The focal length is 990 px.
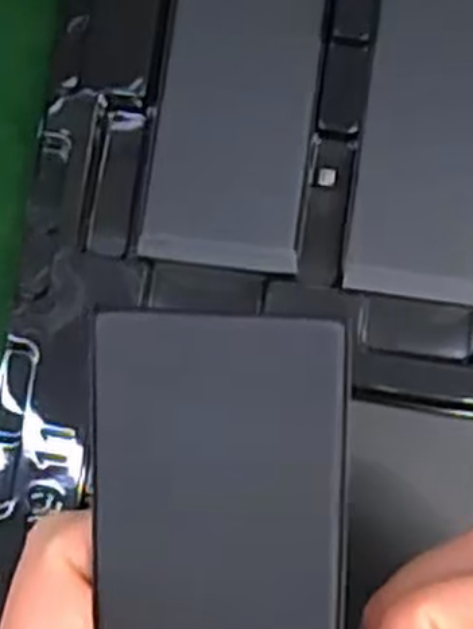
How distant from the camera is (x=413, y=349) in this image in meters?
0.27

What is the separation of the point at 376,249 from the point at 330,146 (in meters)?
0.03

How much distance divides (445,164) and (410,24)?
4.1 centimetres

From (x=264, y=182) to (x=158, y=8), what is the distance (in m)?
0.06

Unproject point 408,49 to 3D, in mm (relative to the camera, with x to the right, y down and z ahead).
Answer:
(48, -74, 275)

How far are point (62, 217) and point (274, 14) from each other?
83mm

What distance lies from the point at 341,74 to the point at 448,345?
8.1 cm

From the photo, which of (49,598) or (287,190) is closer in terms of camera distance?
(49,598)

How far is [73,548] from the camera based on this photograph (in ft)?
0.58

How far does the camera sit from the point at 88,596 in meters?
0.18

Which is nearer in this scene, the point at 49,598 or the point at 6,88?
the point at 49,598

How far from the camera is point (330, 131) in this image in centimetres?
27.5

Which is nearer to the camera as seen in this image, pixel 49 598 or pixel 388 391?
pixel 49 598

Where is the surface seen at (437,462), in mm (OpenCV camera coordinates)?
(54, 40, 268)

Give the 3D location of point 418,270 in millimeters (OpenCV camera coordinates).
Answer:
(50, -12, 271)

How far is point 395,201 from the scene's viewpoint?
0.27 meters

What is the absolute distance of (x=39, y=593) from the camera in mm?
174

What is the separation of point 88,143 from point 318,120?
2.53 inches

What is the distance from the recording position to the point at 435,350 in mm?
267

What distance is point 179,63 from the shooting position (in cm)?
27.4

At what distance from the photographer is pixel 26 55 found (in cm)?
28.5
